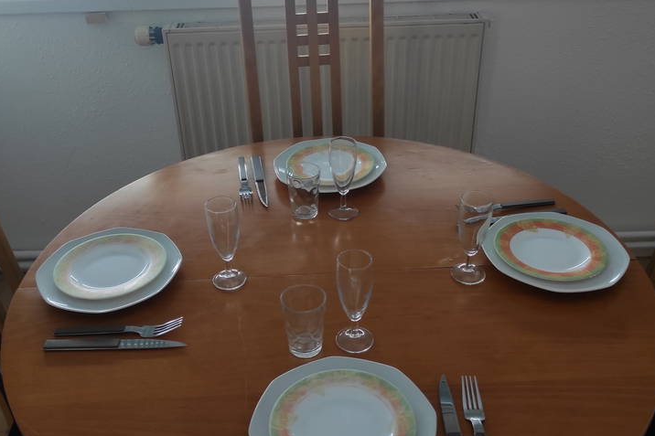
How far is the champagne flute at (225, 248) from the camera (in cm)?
120.6
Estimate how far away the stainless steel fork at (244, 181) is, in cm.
152.4
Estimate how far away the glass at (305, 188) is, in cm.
140.1
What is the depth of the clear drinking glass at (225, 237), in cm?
119.4
